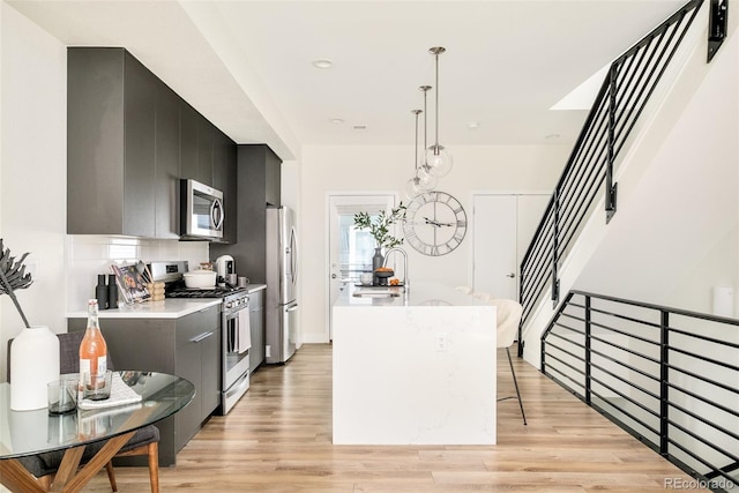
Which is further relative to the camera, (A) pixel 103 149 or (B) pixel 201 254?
(B) pixel 201 254

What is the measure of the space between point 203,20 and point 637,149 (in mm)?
2811

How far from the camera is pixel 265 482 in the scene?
2627 millimetres

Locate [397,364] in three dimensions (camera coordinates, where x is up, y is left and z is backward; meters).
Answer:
(-0.74, -0.18, -3.08)

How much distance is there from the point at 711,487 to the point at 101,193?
11.8 feet

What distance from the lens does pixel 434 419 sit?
3.09 metres

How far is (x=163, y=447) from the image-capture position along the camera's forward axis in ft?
9.22

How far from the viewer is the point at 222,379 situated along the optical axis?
369 cm

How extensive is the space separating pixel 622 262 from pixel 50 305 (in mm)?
4140

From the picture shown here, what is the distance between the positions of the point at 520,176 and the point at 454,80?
114 inches

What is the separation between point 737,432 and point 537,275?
2.26 m

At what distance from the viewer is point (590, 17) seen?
3.09 m

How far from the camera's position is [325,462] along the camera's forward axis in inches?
112

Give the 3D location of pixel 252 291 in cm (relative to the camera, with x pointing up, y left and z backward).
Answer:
(-43, 113, -475)

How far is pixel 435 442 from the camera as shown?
121 inches

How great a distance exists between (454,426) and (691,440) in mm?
3116

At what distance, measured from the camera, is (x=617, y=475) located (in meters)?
2.68

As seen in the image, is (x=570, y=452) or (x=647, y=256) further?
(x=647, y=256)

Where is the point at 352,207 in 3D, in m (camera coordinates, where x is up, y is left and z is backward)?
(0.53, 0.23, -6.70)

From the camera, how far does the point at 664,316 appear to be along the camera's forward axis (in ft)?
9.91

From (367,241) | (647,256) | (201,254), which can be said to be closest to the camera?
(647,256)

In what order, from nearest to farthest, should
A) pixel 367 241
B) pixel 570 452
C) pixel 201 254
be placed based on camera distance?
pixel 570 452, pixel 201 254, pixel 367 241
